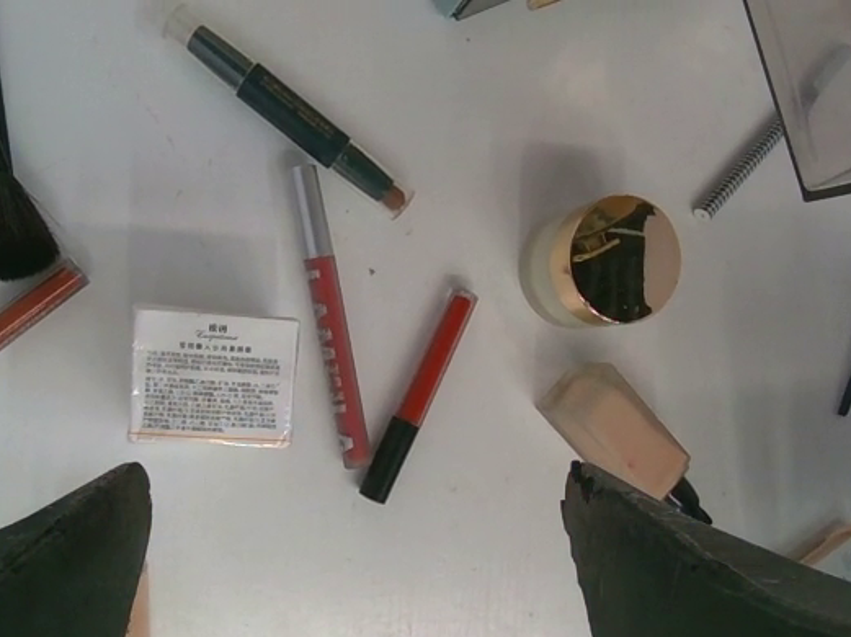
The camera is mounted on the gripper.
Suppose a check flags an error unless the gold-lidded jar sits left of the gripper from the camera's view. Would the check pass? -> No
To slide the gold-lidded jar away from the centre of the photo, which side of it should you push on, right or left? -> Left
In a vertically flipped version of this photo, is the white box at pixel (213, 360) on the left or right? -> Left
